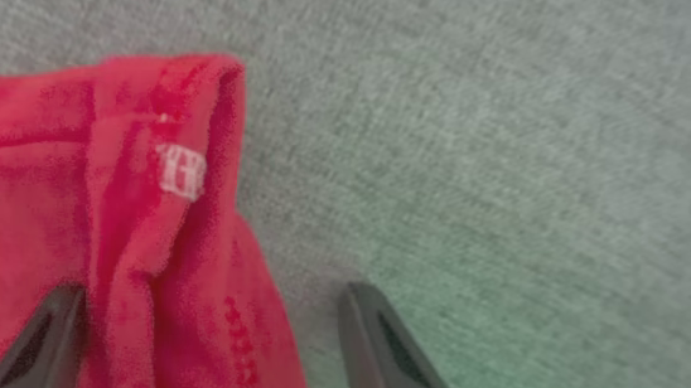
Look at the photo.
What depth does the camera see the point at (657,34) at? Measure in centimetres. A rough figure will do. 15 centimetres
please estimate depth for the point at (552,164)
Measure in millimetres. 142 millimetres
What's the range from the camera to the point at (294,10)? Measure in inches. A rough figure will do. 5 inches
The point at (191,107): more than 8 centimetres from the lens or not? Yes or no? yes
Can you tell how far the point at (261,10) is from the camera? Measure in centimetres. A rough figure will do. 13 centimetres
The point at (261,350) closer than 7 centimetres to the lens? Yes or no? no
